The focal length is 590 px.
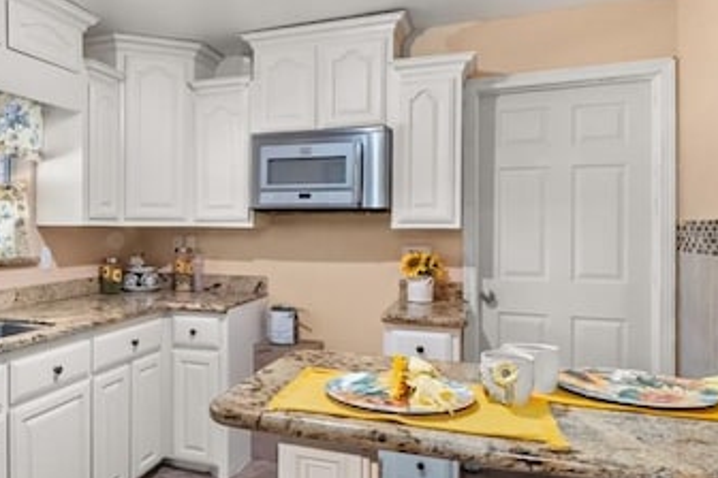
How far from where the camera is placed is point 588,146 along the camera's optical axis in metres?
3.14

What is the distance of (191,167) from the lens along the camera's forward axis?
10.4 ft

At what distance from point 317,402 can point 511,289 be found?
2277mm

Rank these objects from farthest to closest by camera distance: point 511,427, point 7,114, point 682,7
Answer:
1. point 682,7
2. point 7,114
3. point 511,427

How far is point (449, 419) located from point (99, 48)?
109 inches

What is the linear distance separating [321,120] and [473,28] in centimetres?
95

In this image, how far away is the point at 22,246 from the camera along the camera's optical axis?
2.66m

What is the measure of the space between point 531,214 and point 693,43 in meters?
1.00

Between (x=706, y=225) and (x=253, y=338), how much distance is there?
2103 mm

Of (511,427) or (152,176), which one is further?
(152,176)

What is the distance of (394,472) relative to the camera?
2762 mm

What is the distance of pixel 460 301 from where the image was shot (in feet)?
10.4

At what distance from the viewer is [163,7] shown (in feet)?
8.69

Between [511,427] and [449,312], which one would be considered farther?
[449,312]

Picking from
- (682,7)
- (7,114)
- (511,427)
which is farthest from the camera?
(682,7)

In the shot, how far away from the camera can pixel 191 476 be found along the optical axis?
9.49 ft

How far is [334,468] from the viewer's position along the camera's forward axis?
1176 millimetres

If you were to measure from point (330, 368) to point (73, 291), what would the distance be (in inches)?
84.5

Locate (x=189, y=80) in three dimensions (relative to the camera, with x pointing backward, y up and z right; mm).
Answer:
(-3126, 898, -962)

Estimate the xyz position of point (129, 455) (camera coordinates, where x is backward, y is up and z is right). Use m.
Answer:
(-2.60, -0.98, -1.06)

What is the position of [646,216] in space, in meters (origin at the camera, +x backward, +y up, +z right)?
(-3.09, 0.12, 1.30)

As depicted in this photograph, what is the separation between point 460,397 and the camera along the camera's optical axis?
1161 mm

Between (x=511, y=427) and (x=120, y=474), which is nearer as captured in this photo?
(x=511, y=427)
